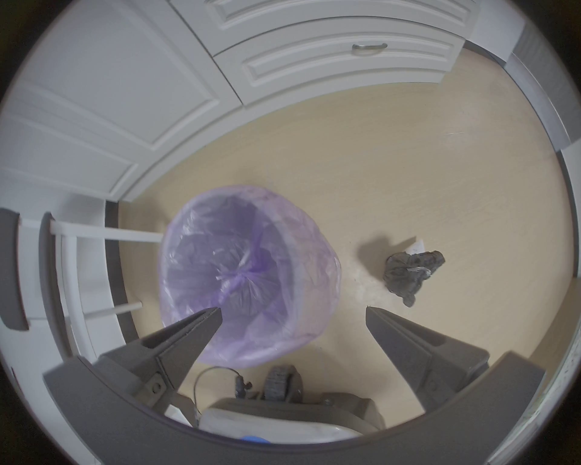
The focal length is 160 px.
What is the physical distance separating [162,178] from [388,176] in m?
0.860

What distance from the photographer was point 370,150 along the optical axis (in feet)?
1.246

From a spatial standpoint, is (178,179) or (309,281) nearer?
(309,281)

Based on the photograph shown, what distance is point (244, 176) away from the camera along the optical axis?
0.460 metres

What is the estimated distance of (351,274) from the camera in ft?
1.223

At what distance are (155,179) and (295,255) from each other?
791 millimetres

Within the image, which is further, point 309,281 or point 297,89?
point 297,89

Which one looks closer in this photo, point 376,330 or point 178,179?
point 376,330

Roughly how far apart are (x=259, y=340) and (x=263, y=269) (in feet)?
0.352

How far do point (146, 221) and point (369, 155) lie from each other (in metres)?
0.925

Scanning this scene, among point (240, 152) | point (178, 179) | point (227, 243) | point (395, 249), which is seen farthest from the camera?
point (178, 179)

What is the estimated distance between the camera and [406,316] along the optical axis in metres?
0.328

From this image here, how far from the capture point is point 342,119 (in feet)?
1.321

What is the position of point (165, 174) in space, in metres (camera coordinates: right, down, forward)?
(-0.555, -0.262, 0.557)

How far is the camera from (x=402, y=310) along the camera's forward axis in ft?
1.092

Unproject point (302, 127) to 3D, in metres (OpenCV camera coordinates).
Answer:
(0.039, -0.326, 0.429)

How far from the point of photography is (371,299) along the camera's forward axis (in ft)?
1.165

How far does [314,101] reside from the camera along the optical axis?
0.426 m

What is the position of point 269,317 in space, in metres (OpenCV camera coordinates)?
(-0.024, 0.099, 0.172)

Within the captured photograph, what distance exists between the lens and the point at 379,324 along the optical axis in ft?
0.240

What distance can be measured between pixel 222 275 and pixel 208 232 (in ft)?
0.285

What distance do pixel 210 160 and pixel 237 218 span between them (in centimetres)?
42.9

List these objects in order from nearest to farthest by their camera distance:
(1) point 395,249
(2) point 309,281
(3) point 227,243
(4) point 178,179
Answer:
(2) point 309,281, (3) point 227,243, (1) point 395,249, (4) point 178,179
